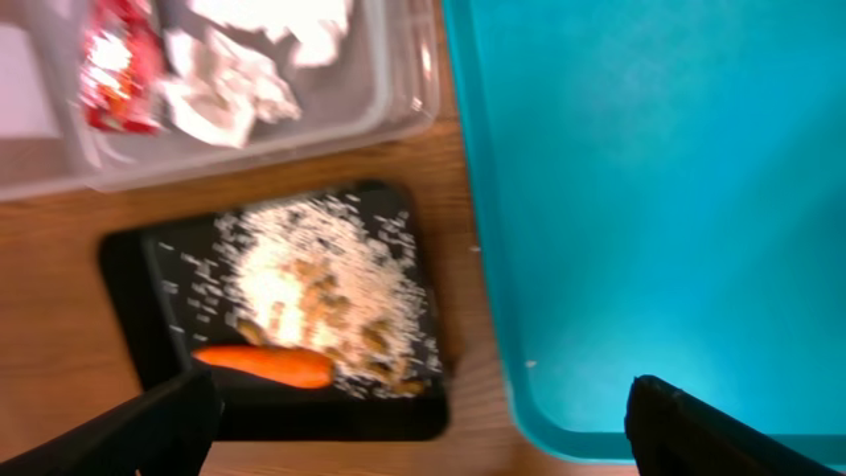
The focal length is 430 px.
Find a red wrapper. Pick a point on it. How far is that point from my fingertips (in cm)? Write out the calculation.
Where the fingertips would meet: pixel (420, 391), depth: about 9.5 cm
Red wrapper: pixel (122, 73), depth: about 31.0 cm
Ahead = object depth - fingertip depth = 31.0 - 9.5 = 21.5 cm
Right of the fingertips: about -22.0 cm
Down from the fingertips: about -15.5 cm
Straight-line distance = sqrt(ahead^2 + right^2 + down^2) = sqrt(21.5^2 + (-22.0)^2 + (-15.5)^2) = 34.4 cm
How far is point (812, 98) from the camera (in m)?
0.229
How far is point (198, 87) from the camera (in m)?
0.266
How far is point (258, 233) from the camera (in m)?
0.340
